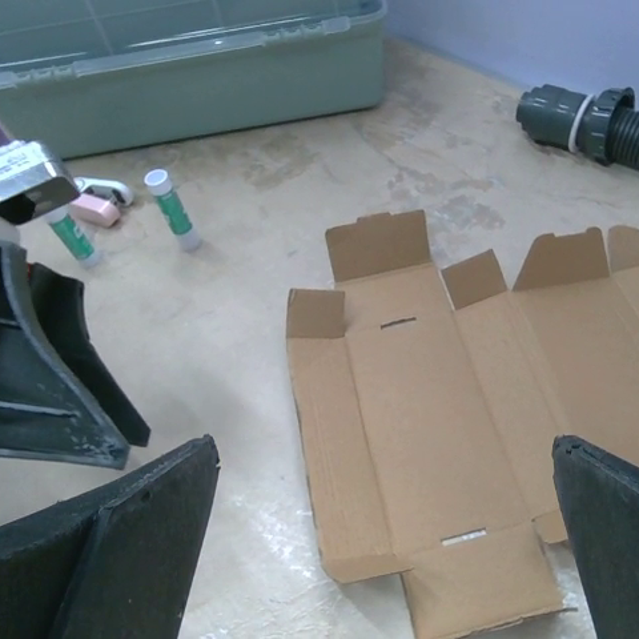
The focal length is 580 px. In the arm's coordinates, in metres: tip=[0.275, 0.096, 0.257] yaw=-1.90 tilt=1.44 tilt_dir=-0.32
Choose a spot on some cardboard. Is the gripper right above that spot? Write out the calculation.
Cardboard: pixel (454, 366)
Going straight down, the gripper lands at: (425, 609)
Gap right in the picture ≈ 0.028 m
Gap up in the picture ≈ 0.172 m
Picture right, in the arm's axes = (cos(yaw), sin(yaw)) = (cos(-1.90), sin(-1.90)) = (-0.323, -0.946)
Picture up, in the arm's axes = (-sin(yaw), cos(yaw)) = (0.946, -0.323)
Move = gap right * picture right + gap up * picture up = 0.028 * (-0.323, -0.946) + 0.172 * (0.946, -0.323) = (0.154, -0.082) m
New position = tip + move = (0.275, 0.096) + (0.154, -0.082) = (0.429, 0.014) m
Length of the move = sqrt(0.154^2 + (-0.082)^2) = 0.174 m
Lined up (within 0.02 m)? 0.174 >= 0.02, so no
